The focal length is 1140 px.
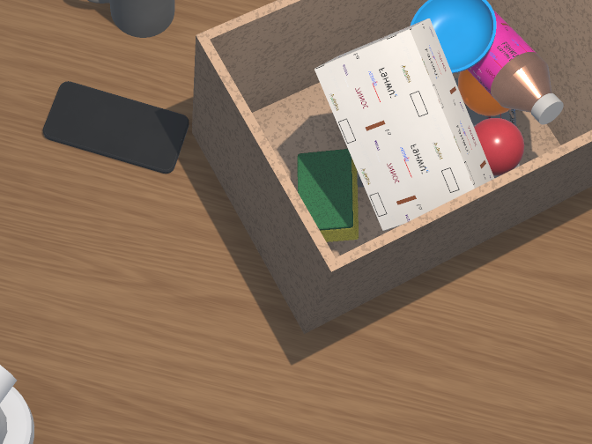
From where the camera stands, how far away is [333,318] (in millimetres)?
1211

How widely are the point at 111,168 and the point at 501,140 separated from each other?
1.396ft

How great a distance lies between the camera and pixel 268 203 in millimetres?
1097

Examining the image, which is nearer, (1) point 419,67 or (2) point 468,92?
(1) point 419,67

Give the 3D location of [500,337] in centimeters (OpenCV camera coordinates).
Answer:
(22.0, 12.5, 122.7)

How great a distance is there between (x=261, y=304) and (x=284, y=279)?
0.050 meters

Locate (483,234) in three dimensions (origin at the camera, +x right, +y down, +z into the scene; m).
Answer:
(0.200, 0.014, 1.221)

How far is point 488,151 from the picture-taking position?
1.110 meters

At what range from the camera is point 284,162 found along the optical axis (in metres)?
1.267

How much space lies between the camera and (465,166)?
1.039m

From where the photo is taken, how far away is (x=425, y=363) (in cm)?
120.8

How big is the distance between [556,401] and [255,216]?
14.75 inches

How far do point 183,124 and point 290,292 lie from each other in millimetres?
233

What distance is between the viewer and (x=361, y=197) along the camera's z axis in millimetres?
1262

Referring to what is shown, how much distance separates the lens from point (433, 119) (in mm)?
1036

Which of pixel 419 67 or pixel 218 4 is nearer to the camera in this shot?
pixel 419 67

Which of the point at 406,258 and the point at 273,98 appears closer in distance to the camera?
the point at 406,258
